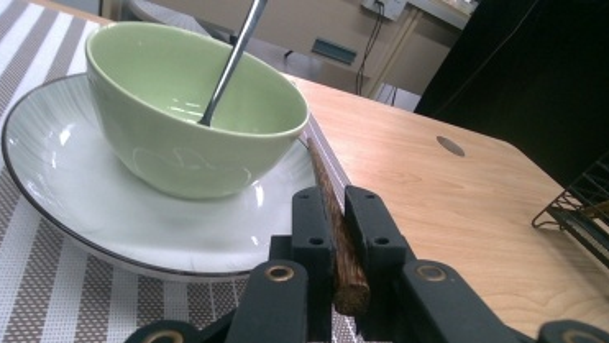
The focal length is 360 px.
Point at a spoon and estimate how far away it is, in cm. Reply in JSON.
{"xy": [230, 61], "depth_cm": 23.6}
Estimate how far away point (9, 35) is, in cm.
27.5
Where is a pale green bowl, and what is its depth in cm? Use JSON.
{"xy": [155, 64], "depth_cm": 22.6}
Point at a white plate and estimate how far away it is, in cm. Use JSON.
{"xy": [169, 237], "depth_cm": 18.8}
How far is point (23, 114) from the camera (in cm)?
17.8
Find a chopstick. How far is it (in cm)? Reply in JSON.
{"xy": [352, 294], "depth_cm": 7.7}
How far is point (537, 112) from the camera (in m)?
1.395
